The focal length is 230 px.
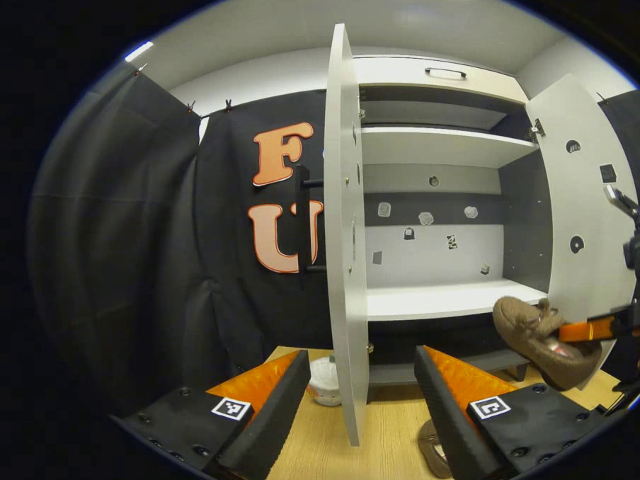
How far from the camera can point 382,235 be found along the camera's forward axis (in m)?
0.708

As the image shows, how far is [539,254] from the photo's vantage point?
0.388m

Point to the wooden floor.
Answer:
(391, 430)

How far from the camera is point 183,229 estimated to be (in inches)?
32.25

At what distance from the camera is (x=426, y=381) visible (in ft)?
0.311

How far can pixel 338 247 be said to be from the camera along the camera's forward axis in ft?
0.593

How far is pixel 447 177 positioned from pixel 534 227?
1.169ft

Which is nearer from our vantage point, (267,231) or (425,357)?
(425,357)

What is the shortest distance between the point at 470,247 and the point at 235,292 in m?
0.947

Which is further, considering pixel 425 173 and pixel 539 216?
pixel 425 173

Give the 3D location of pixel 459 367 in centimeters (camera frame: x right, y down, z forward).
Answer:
(7.4, 8.2, 8.9)

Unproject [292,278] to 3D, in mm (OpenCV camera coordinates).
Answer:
(-109, 169, 870)

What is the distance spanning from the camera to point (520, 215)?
486 mm

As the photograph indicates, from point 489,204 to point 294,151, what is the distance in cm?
79.8

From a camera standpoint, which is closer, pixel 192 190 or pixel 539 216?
pixel 539 216

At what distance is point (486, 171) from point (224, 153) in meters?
1.119

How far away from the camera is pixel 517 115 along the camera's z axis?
378mm

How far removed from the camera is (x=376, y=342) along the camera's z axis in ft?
1.913
